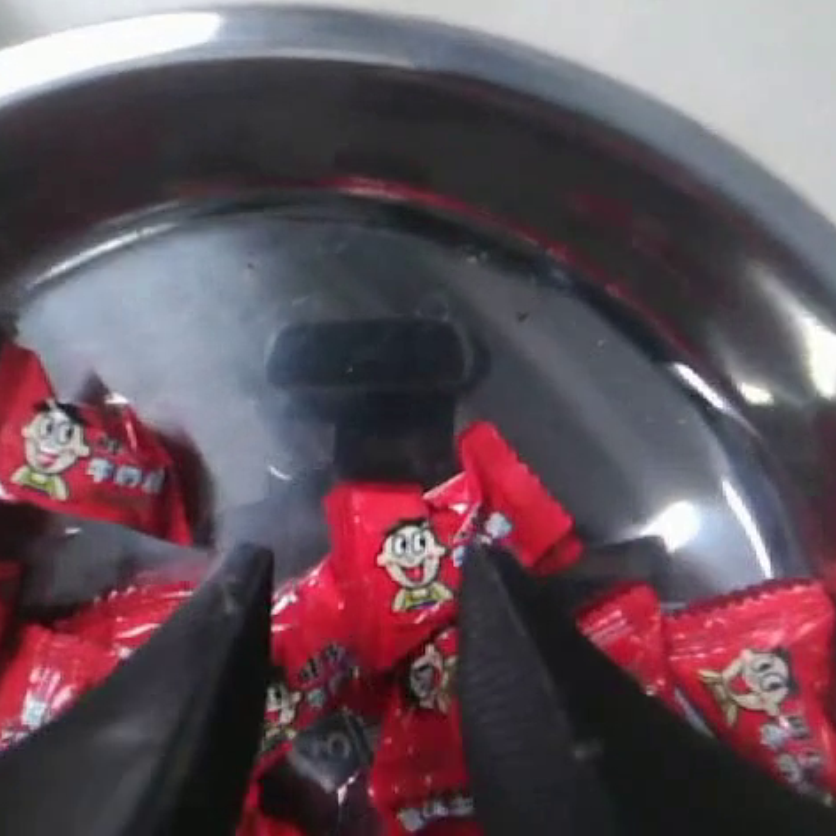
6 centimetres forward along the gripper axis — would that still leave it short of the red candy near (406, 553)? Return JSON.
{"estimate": false}
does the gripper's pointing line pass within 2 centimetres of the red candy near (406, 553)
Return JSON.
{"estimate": true}
